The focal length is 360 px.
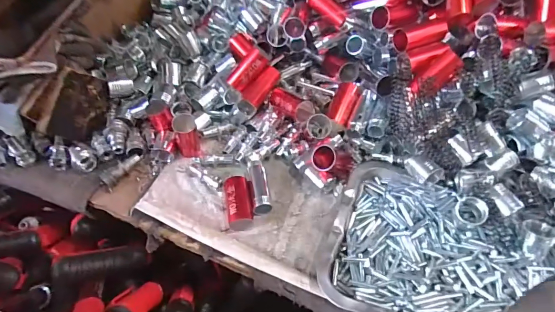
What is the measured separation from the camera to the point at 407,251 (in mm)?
370

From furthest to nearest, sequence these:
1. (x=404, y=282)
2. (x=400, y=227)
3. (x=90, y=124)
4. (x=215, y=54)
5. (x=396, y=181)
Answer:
1. (x=215, y=54)
2. (x=90, y=124)
3. (x=396, y=181)
4. (x=400, y=227)
5. (x=404, y=282)

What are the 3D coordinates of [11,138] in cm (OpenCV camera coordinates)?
(-33.2, -2.2, 44.4)

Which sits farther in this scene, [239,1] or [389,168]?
[239,1]

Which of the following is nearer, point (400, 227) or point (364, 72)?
point (400, 227)

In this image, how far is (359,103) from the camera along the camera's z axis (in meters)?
0.47

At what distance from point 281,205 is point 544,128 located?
1.002ft

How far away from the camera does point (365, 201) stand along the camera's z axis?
42.0 cm

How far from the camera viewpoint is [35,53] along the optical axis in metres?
0.38

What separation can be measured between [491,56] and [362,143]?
0.18 metres

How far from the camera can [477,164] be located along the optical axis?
406 millimetres

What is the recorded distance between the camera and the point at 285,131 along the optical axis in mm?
496

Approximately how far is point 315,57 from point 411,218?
0.28 m

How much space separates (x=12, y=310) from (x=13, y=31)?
0.39 metres

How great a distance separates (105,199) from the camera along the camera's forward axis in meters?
0.45

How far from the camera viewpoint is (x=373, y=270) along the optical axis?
364 mm

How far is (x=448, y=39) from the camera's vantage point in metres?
0.46

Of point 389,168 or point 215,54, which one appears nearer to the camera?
point 389,168

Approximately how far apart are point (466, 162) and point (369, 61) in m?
0.19

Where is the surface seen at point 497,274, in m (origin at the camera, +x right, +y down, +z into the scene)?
(0.220, 0.119, 0.356)

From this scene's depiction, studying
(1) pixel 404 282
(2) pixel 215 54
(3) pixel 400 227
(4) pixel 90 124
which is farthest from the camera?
(2) pixel 215 54

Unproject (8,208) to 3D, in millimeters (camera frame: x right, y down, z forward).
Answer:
(-378, 73, 500)

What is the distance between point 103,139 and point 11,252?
20.5 cm
